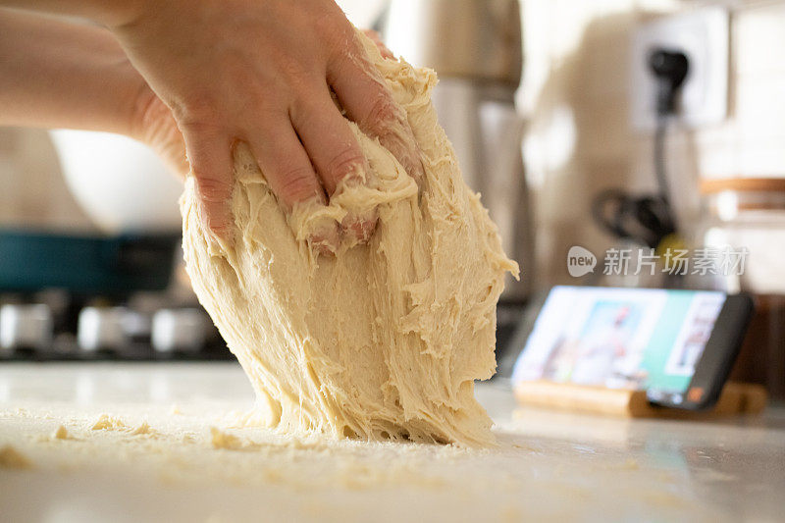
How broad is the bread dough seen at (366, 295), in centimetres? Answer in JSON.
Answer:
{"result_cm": 22}
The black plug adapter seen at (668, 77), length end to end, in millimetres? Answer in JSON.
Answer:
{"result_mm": 54}
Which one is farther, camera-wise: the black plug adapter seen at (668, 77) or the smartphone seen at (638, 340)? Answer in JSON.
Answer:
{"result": "black plug adapter"}
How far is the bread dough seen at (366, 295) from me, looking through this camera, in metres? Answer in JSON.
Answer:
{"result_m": 0.67}
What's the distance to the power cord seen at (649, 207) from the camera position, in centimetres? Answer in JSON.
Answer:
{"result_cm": 98}
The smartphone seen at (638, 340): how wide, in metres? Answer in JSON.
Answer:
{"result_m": 0.07}
